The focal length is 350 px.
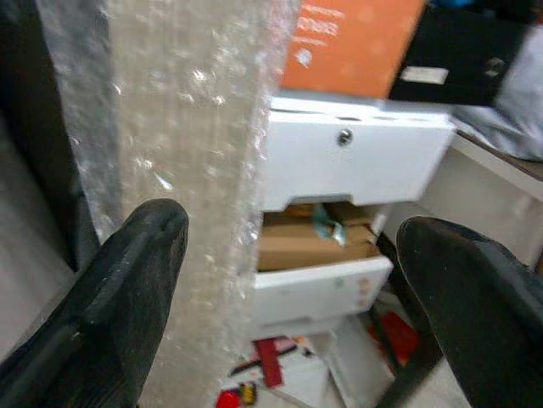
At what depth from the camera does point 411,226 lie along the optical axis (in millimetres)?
98

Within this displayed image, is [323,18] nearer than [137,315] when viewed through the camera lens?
No

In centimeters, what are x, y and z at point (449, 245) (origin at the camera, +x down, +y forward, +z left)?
(1.0, 7.9, -4.0)

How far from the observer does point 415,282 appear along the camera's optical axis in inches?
3.71

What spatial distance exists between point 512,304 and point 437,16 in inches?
17.59

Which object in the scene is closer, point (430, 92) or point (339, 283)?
point (430, 92)

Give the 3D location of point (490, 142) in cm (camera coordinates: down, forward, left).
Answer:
(-10.7, 60.8, -38.2)

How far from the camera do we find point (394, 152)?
518mm

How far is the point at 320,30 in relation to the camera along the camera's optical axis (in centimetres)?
37.1

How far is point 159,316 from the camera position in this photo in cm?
8.0

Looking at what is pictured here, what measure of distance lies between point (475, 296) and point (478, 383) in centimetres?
1.7

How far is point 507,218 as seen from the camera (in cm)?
52.7

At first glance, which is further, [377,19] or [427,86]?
[427,86]

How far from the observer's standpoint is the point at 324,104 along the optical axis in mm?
443

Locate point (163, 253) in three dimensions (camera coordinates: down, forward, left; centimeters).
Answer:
(1.2, 8.1, 2.6)

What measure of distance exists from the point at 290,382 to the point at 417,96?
30.26 inches

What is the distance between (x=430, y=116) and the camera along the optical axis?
20.71 inches

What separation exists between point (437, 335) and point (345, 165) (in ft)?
1.40

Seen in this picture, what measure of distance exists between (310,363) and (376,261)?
17.12 inches

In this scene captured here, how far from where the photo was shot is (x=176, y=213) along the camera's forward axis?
0.09 meters

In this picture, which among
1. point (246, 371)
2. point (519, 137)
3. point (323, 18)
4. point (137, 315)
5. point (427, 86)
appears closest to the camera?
point (137, 315)

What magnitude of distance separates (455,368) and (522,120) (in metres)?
0.64

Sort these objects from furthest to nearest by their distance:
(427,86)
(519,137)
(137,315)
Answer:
1. (519,137)
2. (427,86)
3. (137,315)
